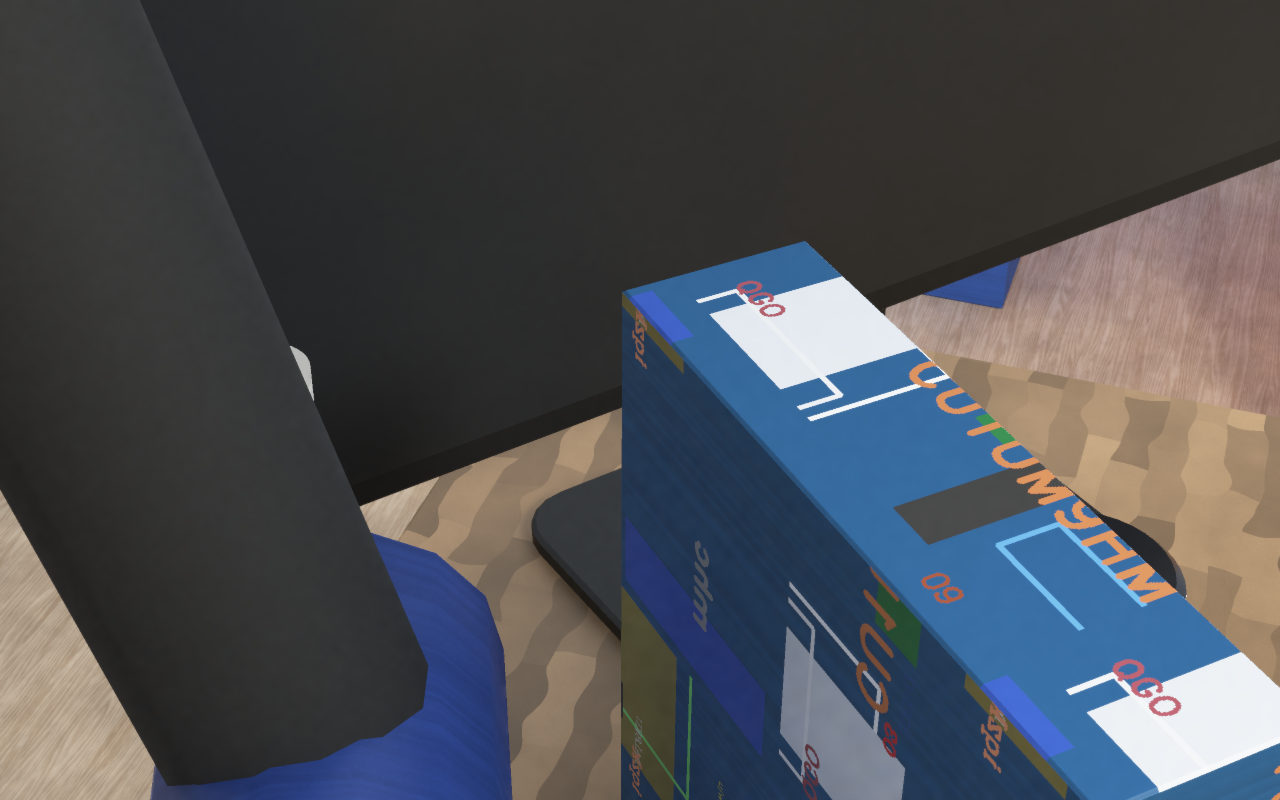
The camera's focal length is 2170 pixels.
Prompt: As seen in the photo, which lies farther from the camera: the surface at [468, 450] or the surface at [23, 37]?
Response: surface at [468, 450]

Prompt: As seen in the photo, which lies farther from the camera: the surface at [131, 530] or the surface at [450, 484]?
Response: surface at [450, 484]

Prompt: As seen in the photo, which lies farther from the camera: the surface at [989, 283] or the surface at [1271, 668]?
Response: surface at [989, 283]

Prompt: Tell me the distance from the viewpoint to the surface at [969, 262]. (Unit: cm) Number only.
Response: 89.9

